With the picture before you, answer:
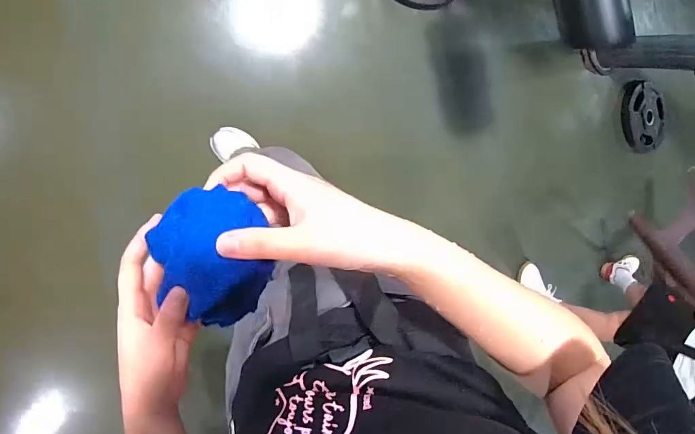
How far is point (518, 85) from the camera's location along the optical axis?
4.246 feet

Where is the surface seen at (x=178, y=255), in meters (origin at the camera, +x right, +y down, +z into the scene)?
(-0.105, 0.022, 0.246)

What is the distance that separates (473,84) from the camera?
4.153 feet

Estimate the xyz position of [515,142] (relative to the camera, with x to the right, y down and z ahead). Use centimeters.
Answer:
(59.3, -27.1, 138.4)

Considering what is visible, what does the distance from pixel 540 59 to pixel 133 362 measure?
4.761 ft

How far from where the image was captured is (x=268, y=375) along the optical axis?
36.2 centimetres

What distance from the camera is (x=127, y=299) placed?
0.262 m

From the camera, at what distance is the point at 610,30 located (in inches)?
19.97

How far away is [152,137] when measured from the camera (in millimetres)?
1087

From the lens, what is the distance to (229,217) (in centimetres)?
25.0

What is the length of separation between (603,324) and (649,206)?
88.4 centimetres

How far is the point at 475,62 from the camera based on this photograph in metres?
1.228

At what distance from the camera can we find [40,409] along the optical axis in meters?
1.245

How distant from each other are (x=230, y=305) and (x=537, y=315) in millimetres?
218

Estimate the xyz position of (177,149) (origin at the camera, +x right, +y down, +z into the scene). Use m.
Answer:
(-0.472, -0.199, 1.108)
